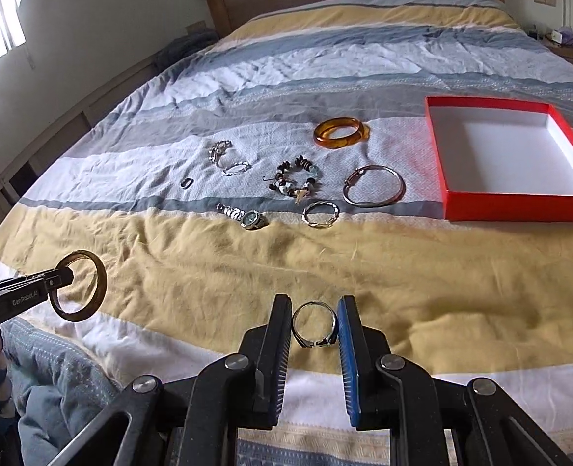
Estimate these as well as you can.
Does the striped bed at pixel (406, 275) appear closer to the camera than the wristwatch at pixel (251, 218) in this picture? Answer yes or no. Yes
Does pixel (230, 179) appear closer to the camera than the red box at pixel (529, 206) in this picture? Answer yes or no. No
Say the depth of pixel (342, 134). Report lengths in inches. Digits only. 17.1
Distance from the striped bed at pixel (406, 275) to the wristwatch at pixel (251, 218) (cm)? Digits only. 18.3
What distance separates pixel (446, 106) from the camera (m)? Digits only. 0.358
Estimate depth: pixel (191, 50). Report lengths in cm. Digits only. 168.2
